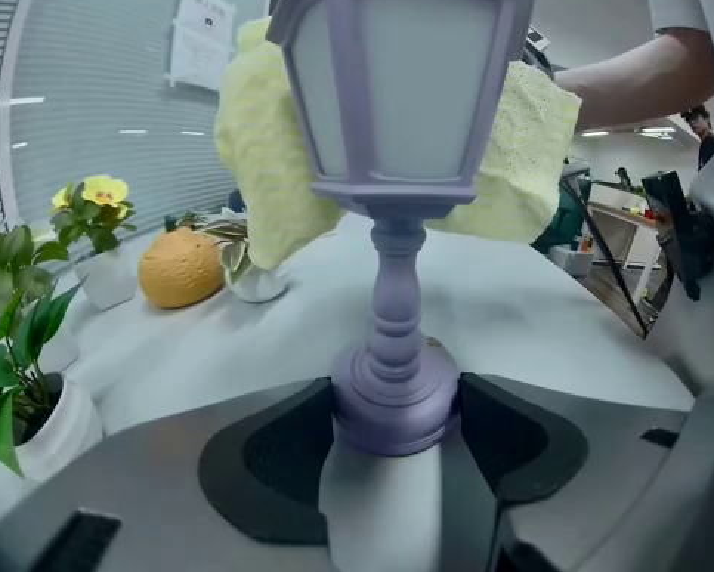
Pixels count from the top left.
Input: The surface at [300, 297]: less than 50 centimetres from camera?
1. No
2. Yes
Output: 2
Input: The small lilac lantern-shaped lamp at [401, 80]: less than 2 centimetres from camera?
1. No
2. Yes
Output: 1
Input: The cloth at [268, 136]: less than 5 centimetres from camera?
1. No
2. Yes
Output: 1
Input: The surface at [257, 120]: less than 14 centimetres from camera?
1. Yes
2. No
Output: 1
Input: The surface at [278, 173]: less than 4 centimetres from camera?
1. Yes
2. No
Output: 2
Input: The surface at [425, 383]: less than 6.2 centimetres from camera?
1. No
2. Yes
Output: 1
